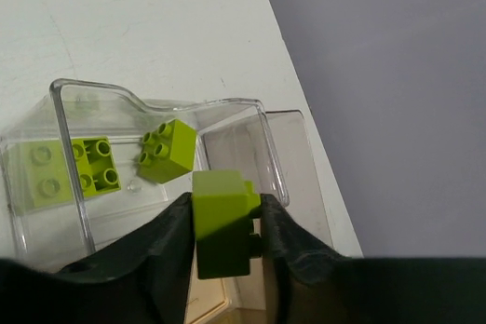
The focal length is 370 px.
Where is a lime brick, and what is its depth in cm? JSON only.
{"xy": [222, 205], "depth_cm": 12.5}
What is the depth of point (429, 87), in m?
0.481
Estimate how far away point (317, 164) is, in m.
0.493
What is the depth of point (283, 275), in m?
0.070
